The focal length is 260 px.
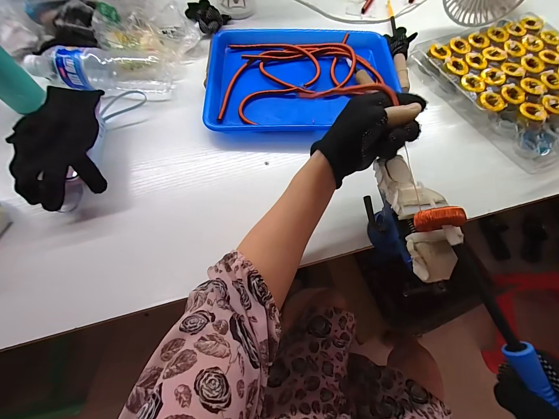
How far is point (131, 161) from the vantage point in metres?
0.411

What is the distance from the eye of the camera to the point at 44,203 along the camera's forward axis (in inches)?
13.11

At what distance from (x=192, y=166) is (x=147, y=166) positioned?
0.072 m

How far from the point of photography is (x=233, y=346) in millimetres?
212

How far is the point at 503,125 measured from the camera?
0.426 metres

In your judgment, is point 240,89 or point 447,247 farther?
point 240,89

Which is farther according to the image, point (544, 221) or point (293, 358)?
point (544, 221)

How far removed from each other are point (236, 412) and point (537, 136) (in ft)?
1.839

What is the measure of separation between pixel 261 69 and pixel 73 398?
1.224m

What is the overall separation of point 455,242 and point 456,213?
31 millimetres

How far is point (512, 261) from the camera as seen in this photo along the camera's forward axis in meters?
1.116

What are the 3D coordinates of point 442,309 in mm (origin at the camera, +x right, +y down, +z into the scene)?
(493, 301, 782)

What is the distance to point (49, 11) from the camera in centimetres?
49.4

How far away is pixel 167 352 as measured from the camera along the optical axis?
0.715ft

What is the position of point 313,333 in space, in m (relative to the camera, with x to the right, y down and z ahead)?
(0.070, 0.255, 0.531)

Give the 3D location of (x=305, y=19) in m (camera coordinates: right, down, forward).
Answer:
(0.056, -0.417, 0.568)

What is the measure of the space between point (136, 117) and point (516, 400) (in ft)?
1.950

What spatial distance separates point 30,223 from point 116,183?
0.149 meters

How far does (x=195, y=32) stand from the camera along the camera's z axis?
0.497 metres

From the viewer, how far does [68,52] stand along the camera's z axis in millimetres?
423

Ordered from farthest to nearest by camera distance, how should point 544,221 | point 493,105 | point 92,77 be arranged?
1. point 544,221
2. point 92,77
3. point 493,105

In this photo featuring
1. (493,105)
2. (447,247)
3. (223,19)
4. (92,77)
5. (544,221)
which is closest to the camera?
(447,247)
